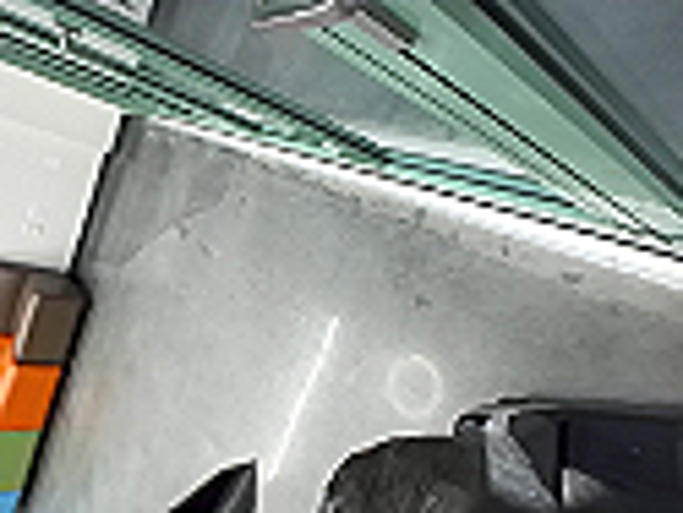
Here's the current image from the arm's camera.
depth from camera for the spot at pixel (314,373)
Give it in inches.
About 73.1 in.

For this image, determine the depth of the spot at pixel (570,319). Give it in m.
Depth: 1.174 m.

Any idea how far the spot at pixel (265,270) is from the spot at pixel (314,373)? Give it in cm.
It comes to 60.9 cm.

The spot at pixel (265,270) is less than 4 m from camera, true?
yep

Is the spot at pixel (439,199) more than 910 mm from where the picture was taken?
yep

